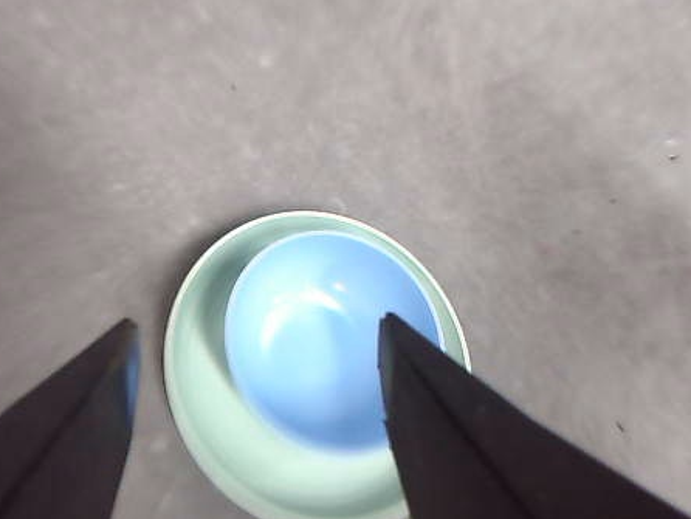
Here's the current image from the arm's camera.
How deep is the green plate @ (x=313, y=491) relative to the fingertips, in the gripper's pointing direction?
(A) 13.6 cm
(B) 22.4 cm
B

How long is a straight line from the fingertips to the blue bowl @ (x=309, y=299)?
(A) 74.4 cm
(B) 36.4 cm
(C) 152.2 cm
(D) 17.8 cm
B

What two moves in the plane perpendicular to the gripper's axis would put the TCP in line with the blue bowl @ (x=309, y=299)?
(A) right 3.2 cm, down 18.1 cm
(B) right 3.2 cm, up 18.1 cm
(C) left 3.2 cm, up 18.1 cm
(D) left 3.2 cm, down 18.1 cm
A

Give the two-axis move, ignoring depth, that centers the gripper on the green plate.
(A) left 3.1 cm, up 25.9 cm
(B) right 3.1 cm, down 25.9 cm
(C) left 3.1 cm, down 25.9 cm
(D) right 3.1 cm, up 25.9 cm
B

